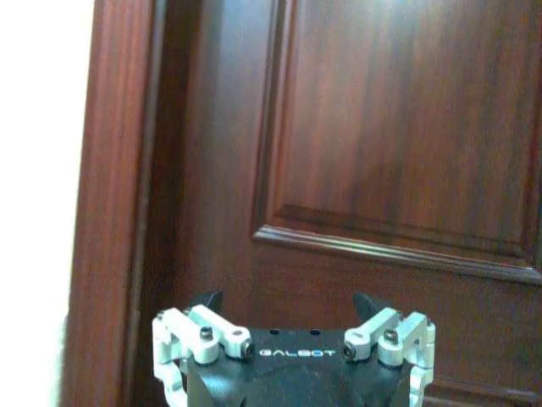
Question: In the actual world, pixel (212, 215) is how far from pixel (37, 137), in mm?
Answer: I'd say 239 mm.

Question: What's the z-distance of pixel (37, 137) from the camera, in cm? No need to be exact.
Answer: That's 36 cm.

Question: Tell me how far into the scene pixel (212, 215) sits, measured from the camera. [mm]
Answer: Pixel (212, 215) sits about 432 mm away.

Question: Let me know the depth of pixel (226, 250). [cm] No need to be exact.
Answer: Pixel (226, 250) sits about 43 cm away.

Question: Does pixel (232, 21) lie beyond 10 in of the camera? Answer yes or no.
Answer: Yes

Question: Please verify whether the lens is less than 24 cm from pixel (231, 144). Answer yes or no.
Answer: No

